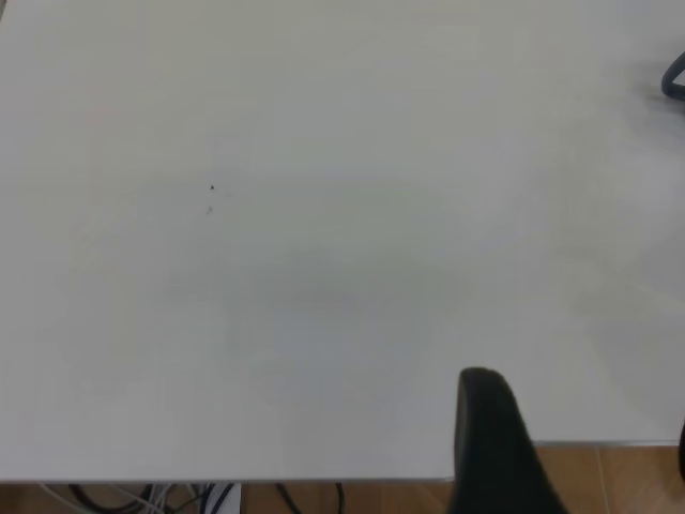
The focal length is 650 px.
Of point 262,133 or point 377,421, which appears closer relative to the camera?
point 377,421

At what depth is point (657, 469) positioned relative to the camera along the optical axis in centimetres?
148.0

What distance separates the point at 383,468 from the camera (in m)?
0.450

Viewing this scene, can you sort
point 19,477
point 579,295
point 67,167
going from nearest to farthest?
point 19,477, point 579,295, point 67,167

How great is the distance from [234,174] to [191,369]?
0.569ft

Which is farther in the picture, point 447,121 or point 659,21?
point 659,21

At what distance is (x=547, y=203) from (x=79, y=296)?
0.380 metres

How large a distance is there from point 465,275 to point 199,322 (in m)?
0.208

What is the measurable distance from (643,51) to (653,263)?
0.746ft

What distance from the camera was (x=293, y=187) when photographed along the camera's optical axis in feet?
1.810

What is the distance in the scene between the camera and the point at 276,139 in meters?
0.574

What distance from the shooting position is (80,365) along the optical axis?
48.3 centimetres

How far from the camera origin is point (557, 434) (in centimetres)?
45.8

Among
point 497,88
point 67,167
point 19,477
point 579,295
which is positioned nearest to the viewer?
point 19,477

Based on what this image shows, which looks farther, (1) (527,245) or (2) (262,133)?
(2) (262,133)

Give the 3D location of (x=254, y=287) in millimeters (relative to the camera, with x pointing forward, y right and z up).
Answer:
(510, -75, -18)

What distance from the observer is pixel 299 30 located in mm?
631

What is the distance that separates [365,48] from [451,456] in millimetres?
380

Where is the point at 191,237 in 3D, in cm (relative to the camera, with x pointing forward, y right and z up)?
(53.0, -12.8, 2.2)

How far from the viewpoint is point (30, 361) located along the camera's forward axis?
0.485 m

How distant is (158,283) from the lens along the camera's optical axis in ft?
1.680

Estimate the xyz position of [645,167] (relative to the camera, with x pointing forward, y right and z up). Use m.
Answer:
(0.563, 0.252, 0.083)

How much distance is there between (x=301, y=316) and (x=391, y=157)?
0.540 feet
